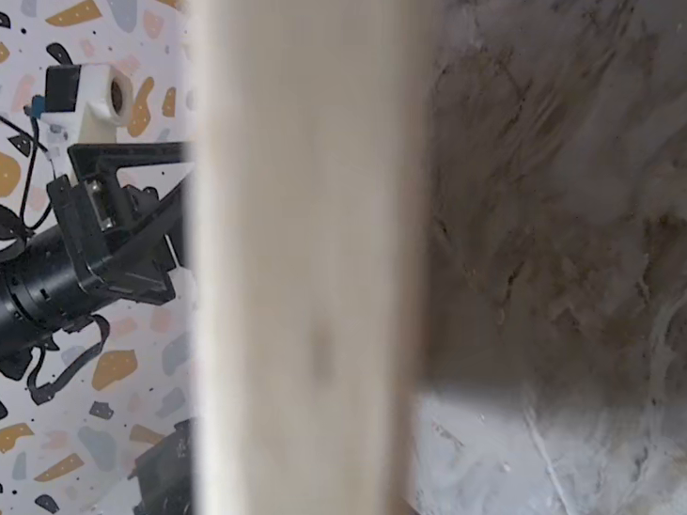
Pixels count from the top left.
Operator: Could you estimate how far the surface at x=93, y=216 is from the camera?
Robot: 34.1cm
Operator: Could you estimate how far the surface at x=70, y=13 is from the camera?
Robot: 72.6cm
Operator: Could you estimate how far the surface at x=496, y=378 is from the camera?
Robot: 35.3cm
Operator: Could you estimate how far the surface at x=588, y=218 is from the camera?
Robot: 30.7cm
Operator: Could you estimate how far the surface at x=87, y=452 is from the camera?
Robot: 77.0cm
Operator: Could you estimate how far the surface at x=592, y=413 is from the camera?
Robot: 29.0cm
